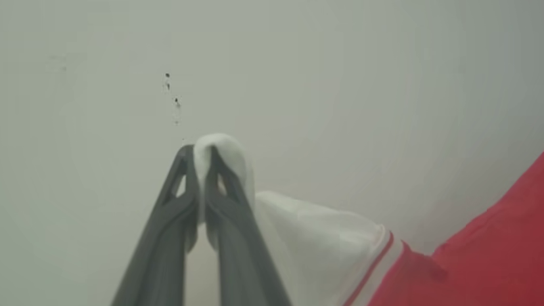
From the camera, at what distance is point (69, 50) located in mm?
311

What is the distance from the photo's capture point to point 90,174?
0.324 metres

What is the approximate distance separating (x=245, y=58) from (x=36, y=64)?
0.772 ft

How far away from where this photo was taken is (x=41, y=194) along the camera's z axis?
0.302 meters

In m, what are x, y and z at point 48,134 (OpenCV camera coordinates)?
(-0.236, -0.019, 0.305)

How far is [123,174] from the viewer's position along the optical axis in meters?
0.340

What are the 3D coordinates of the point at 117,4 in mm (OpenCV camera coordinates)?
(-172, -169, 328)

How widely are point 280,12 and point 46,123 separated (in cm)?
30.2

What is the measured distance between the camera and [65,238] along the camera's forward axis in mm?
315

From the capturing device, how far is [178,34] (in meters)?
0.353

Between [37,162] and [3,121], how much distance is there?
56mm

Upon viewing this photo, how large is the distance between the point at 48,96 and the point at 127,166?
114mm

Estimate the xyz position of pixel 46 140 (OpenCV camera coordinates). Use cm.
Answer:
(-23.8, -1.2, 30.4)

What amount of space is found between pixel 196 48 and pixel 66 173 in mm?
202

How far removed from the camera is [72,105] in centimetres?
31.5

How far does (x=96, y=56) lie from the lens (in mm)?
323

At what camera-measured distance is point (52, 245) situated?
309 mm

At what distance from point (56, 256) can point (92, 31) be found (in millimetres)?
249
